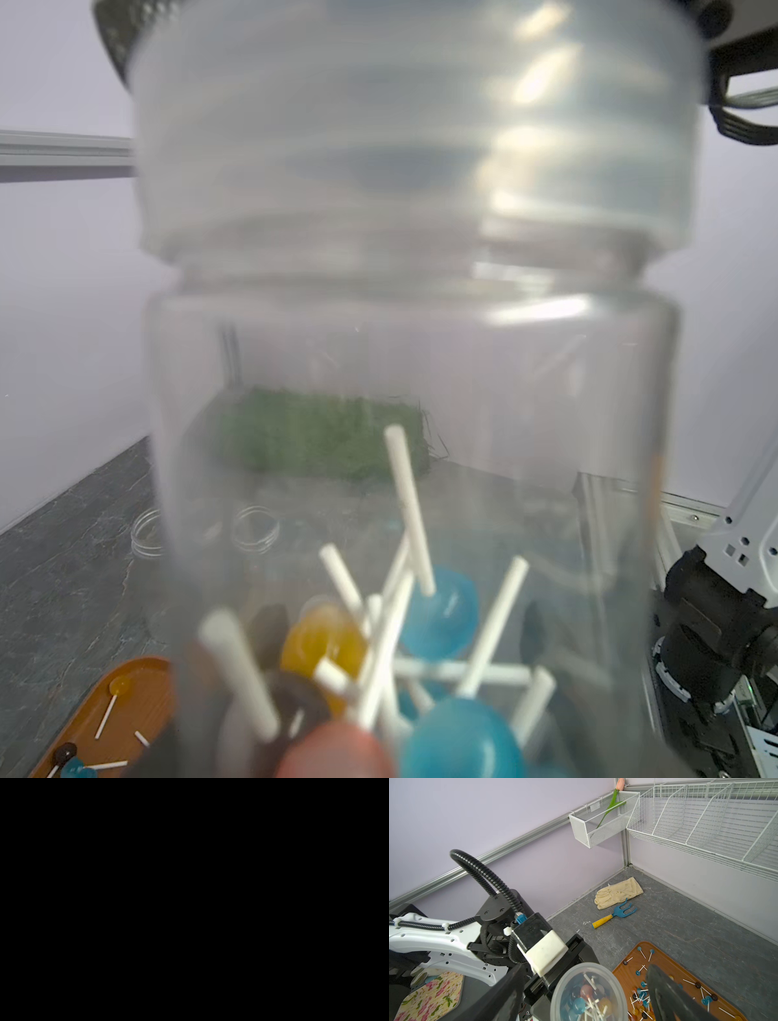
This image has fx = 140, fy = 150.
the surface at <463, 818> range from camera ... 45.3 centimetres
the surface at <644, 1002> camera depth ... 40.4 centimetres
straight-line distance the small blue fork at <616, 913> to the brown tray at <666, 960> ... 25.5 centimetres
